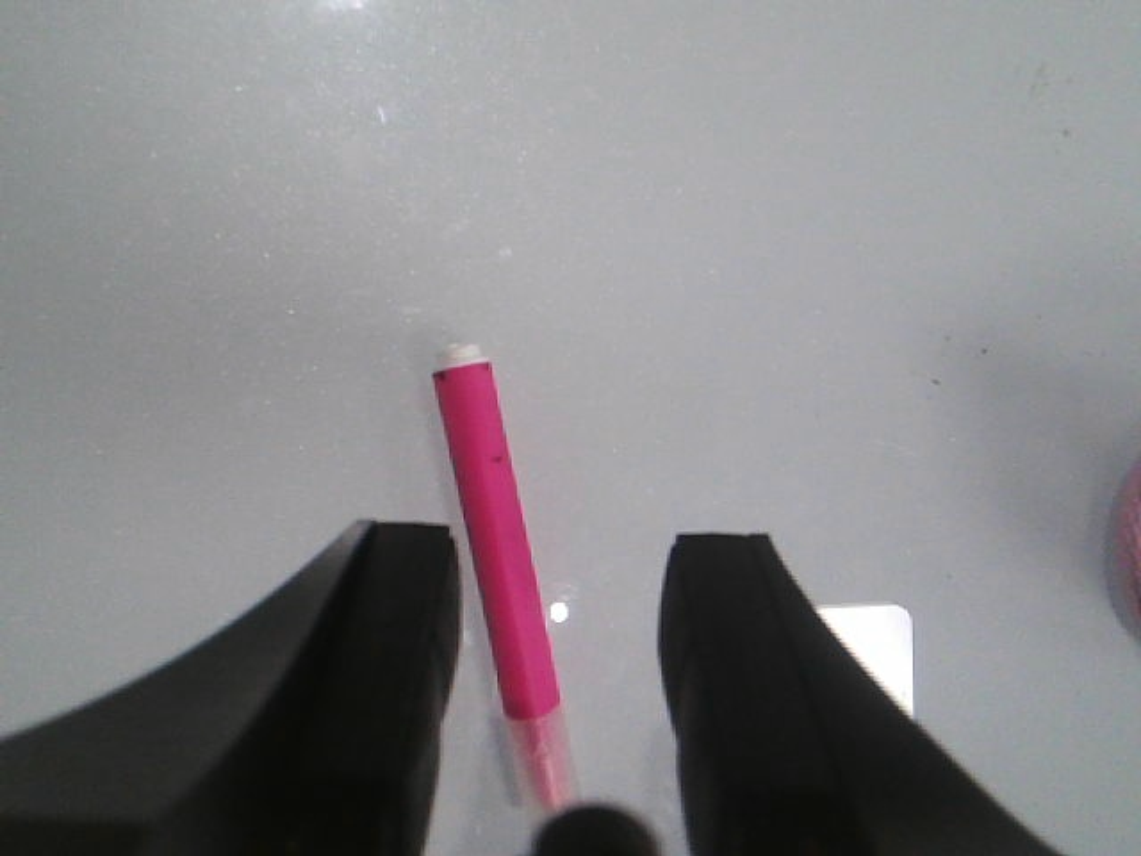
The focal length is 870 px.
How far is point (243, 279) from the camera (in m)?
0.236
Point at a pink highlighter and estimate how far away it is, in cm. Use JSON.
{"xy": [466, 382], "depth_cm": 22.6}
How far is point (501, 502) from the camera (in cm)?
22.8
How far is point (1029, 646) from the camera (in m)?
0.257
